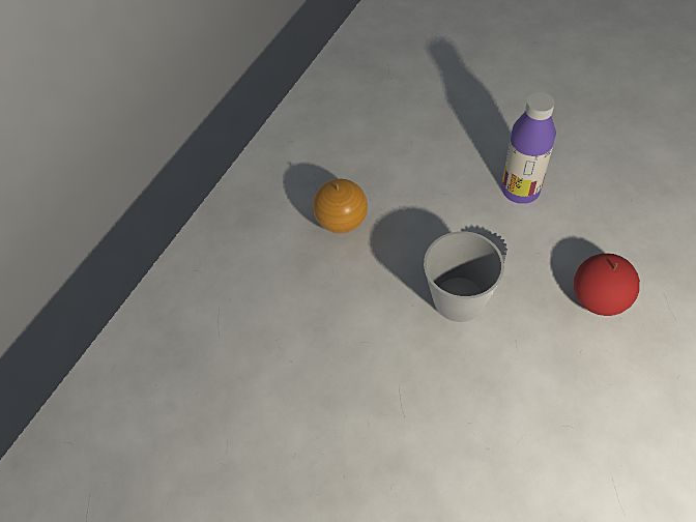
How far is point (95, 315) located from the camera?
0.994 m

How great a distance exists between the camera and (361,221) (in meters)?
0.773

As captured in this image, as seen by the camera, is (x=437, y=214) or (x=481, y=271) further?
(x=437, y=214)

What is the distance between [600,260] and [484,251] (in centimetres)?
12.5

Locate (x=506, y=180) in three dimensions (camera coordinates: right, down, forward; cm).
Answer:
(19.9, -10.1, 78.6)

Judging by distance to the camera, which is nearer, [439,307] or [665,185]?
[439,307]

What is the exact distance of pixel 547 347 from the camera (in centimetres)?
69.1

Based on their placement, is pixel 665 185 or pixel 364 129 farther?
pixel 364 129

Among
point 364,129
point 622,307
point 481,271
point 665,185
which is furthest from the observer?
point 364,129

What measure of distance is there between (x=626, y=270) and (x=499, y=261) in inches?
5.36

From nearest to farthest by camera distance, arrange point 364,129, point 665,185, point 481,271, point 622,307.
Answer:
1. point 622,307
2. point 481,271
3. point 665,185
4. point 364,129

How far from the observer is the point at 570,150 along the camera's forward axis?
84.1 cm

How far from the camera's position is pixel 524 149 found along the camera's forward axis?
721mm

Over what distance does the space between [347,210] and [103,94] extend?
36.7 cm

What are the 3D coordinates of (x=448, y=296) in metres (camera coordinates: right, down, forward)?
(0.105, 0.037, 0.652)

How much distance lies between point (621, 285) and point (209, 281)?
0.471m

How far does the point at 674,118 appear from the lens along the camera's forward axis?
0.858 meters

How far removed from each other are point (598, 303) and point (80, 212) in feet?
2.223

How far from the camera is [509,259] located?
757mm

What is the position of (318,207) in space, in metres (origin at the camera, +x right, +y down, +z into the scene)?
(-0.035, -0.064, 0.761)

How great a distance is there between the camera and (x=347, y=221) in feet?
2.483

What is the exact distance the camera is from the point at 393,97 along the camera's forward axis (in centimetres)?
92.2

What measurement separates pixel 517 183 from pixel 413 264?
163 mm
